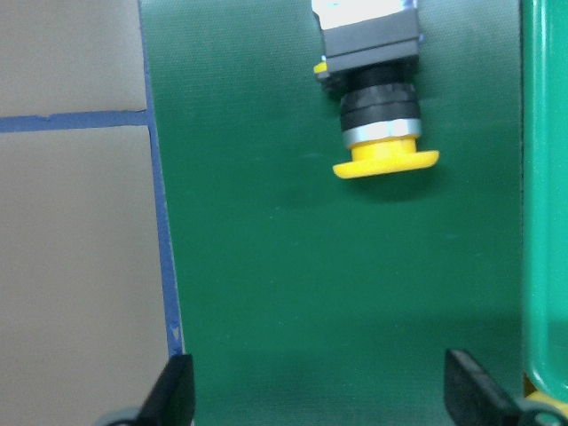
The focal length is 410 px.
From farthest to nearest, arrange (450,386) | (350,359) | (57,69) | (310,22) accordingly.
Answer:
(57,69)
(350,359)
(310,22)
(450,386)

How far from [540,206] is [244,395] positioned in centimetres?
17.1

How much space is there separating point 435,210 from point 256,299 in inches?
3.43

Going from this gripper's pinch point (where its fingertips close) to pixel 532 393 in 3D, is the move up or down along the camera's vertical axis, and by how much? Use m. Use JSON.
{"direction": "down", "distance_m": 0.038}

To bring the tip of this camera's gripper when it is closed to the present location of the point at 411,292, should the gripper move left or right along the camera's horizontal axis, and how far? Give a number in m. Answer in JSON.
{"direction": "right", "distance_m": 0.042}

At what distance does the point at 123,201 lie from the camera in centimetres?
25.8

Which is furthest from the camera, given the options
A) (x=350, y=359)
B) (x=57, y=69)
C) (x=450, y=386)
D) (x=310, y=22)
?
(x=57, y=69)

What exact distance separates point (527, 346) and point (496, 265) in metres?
0.072

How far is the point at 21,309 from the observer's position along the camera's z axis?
28.1cm

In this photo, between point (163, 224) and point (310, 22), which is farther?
point (163, 224)

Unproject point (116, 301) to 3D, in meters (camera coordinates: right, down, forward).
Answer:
(-0.113, 0.060, 0.269)

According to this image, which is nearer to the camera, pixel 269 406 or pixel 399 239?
pixel 399 239

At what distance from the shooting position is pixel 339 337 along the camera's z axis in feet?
0.602

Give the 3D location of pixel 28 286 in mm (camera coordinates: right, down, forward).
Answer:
(-177, 52, 277)

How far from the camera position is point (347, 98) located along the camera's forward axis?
0.153 metres

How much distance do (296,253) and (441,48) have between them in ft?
0.333

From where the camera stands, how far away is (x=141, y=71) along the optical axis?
0.245m

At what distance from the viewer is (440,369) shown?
0.179 m

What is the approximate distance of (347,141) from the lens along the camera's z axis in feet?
0.506

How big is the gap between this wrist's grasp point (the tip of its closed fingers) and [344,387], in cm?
3.8

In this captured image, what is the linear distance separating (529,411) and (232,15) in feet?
0.557

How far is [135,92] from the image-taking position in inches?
9.74

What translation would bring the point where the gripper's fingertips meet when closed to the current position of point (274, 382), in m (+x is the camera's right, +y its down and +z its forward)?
(-0.018, 0.021, 0.032)

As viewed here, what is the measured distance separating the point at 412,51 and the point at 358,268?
0.088 m

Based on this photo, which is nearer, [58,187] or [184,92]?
[184,92]

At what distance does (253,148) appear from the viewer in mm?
176

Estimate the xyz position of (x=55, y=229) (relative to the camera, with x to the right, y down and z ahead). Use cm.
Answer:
(-15.3, 1.3, 26.8)
